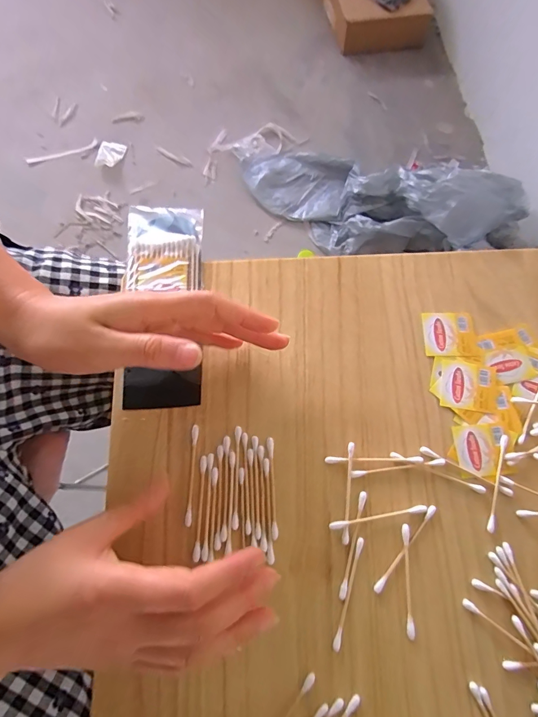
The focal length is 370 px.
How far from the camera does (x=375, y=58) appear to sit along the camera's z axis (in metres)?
1.126

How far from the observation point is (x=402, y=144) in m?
1.034

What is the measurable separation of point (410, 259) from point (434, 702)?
0.324 metres

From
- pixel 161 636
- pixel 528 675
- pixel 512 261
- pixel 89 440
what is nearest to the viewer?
pixel 161 636

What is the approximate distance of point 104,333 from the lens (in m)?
0.217

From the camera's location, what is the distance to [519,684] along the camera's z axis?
0.213 metres

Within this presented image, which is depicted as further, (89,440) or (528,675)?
(89,440)

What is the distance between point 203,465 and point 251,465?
3.5 centimetres

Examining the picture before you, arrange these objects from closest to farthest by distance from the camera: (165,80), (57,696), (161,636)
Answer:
1. (161,636)
2. (57,696)
3. (165,80)

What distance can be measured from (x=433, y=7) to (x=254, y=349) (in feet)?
4.288

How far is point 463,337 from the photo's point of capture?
29.7cm

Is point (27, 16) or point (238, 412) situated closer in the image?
point (238, 412)

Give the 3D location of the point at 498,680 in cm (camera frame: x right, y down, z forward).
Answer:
(14.8, 20.8, 21.4)

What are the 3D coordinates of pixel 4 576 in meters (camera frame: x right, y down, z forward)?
(-0.144, 0.120, 0.206)

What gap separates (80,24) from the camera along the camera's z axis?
124.8 centimetres

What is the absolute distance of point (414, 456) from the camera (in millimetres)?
264

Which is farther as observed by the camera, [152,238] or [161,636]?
[152,238]

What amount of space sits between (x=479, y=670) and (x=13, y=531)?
353 millimetres

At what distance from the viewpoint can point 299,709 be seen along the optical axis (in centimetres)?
21.6

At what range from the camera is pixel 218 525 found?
257 mm

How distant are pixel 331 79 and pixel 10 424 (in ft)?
4.077

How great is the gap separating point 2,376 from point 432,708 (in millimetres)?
393

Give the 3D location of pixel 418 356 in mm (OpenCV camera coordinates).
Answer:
(122, 0, 297)
